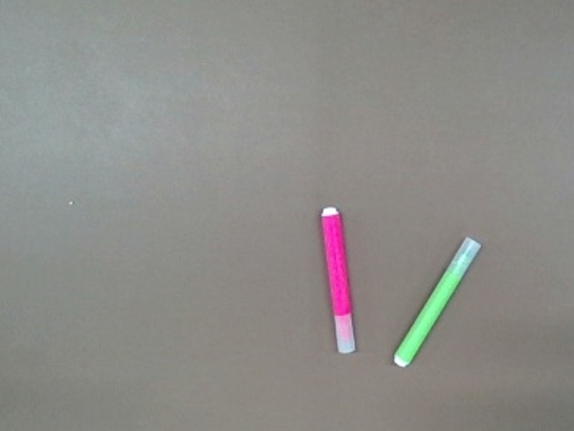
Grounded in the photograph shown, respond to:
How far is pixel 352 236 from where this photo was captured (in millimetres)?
553

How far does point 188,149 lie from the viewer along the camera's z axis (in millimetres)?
568

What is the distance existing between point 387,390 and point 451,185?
0.653 feet

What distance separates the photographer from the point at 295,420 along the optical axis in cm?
56.6

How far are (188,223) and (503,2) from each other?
0.340 m

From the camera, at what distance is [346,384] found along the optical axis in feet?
1.834

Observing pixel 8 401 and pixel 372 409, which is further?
pixel 8 401

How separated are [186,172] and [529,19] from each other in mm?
331

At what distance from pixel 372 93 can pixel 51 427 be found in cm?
43.7

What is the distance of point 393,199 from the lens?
54.7 centimetres

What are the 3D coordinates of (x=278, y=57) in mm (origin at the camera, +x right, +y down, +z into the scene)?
(-6, -138, 555)

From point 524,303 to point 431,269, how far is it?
0.092 metres

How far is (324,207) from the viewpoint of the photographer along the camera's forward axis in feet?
1.821

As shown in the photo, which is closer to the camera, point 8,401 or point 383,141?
point 383,141

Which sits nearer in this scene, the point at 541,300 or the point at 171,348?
the point at 541,300

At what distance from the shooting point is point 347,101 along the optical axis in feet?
1.801

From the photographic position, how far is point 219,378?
0.574 m

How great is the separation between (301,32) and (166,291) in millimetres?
263

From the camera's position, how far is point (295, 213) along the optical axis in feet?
1.832

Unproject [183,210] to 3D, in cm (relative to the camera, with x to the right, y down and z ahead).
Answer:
(-9.2, -0.3, 57.1)

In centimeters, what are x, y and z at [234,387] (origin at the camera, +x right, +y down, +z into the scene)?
(-4.9, 16.3, 57.2)
